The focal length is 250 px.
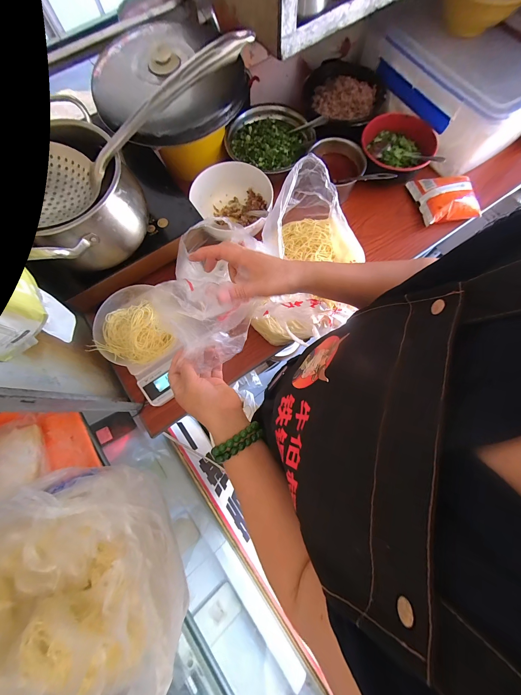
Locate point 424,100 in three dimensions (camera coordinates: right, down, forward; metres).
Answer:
(0.378, -0.569, 0.577)

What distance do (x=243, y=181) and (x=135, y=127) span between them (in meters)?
0.28

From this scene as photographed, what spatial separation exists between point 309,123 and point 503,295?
68.0 centimetres

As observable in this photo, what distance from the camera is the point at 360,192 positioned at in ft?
2.09

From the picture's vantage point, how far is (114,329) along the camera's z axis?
47.8cm

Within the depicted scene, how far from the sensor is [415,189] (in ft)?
2.02

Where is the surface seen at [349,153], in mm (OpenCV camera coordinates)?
(213, -467, 602)

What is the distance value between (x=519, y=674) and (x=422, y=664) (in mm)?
39

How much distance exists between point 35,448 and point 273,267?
511 mm

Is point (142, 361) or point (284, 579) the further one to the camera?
point (142, 361)

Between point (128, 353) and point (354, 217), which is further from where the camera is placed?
point (354, 217)

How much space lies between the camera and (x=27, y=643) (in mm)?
288

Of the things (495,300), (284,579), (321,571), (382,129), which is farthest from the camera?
(382,129)

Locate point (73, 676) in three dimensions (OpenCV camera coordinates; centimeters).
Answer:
(-21.3, 37.6, 28.6)

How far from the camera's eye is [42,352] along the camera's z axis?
1.265ft

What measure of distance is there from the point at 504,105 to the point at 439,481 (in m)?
0.77

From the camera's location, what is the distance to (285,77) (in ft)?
2.53

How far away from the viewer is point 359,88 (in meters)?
0.61

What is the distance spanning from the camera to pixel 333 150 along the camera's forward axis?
601 millimetres

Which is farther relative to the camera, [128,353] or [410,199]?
[410,199]

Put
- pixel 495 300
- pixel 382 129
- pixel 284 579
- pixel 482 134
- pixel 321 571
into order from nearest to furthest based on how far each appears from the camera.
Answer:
pixel 495 300 < pixel 321 571 < pixel 284 579 < pixel 482 134 < pixel 382 129

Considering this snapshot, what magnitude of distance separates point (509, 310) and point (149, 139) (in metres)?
0.63

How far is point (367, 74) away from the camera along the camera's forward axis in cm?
63.1
